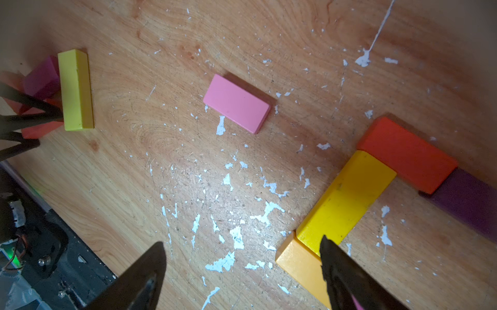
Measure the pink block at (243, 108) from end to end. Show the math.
Actual size ~ 6.2 cm
Endpoints: (208, 87), (264, 121)
Apparent size = sqrt((264 - 208)**2 + (121 - 87)**2) = 66 px
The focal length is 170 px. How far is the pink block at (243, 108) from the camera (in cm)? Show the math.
Depth = focal length * actual size / apparent size = 170 * 6.2 / 66 = 16.0 cm
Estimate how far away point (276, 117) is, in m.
0.170
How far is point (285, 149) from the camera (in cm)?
16.9
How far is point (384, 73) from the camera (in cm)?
14.8
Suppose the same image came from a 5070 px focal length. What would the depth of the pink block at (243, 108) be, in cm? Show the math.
Depth = focal length * actual size / apparent size = 5070 * 6.2 / 66 = 476.3 cm
